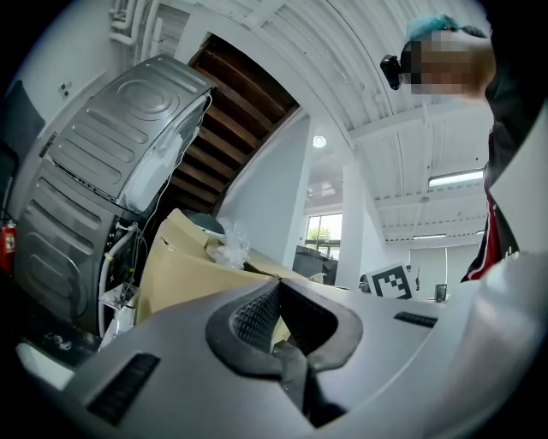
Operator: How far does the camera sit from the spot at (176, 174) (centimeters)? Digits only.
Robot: 156
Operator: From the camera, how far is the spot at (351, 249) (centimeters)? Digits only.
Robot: 125
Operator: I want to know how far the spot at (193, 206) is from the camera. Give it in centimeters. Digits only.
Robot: 192
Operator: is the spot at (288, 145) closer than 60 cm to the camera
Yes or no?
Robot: no
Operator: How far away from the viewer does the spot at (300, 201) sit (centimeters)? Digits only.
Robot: 89
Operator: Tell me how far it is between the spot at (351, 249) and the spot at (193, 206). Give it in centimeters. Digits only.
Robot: 232
